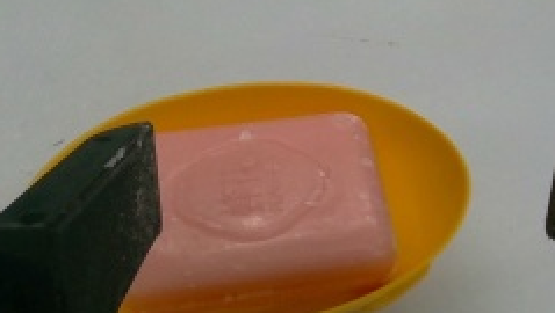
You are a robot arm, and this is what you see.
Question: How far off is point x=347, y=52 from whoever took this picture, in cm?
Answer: The camera is 24.5 cm from point x=347, y=52.

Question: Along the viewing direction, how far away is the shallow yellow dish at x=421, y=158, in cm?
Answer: Maybe 16.2 cm.

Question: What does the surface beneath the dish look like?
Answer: It is a plain, pale grey or off-white surface with a few small specks on it.

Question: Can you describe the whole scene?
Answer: A pink bar of soap sits in a shallow yellow dish on a pale surface. A dark gripper finger reaches in from the left and covers part of the soap and dish, and a bit of another dark shape shows at the right edge.

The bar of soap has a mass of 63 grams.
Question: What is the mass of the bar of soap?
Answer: The bar of soap has a mass of 63 grams.

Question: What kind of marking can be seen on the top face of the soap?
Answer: It has a rounded outline pressed into it, with faint, hard-to-read marks inside.

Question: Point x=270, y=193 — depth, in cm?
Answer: Roughly 14.8 cm.

